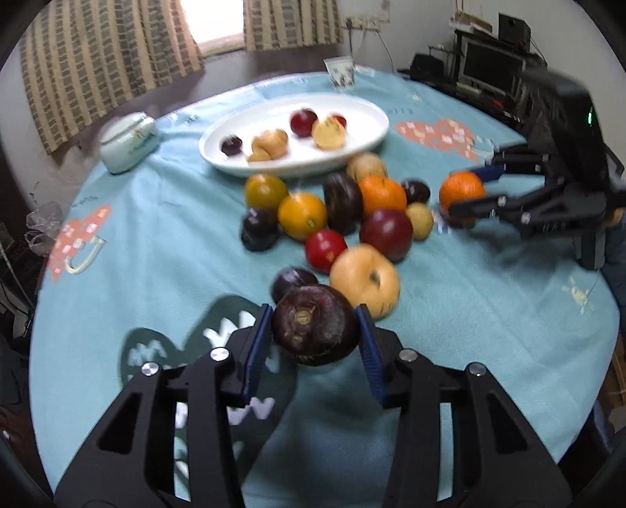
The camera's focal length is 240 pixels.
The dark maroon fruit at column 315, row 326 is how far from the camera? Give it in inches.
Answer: around 3.8 in
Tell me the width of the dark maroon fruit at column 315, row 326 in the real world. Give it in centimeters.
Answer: around 3.8 cm
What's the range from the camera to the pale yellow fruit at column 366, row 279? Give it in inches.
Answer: around 5.3 in
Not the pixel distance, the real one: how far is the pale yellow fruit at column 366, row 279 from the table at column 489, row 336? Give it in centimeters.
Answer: around 10.2 cm
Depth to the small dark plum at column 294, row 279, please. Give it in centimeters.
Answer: around 14.7 cm
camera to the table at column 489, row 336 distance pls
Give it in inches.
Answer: around 4.9 in
